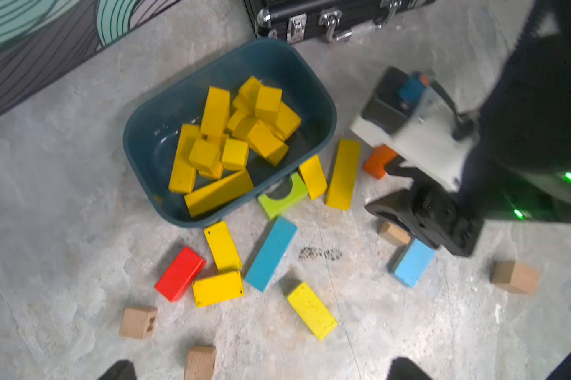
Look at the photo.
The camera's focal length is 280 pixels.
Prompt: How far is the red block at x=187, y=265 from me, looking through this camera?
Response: Roughly 33.4 centimetres from the viewpoint.

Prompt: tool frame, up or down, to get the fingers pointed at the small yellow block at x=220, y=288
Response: Move the gripper down.

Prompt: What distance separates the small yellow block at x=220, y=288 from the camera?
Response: 32.9 centimetres or so.

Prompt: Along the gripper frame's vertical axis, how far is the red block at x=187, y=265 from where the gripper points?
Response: Move the gripper 12.2 centimetres down.

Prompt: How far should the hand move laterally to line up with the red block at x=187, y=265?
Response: Maybe 8.9 centimetres to the left.

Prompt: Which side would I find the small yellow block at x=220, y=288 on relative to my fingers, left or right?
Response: Left, that's it.

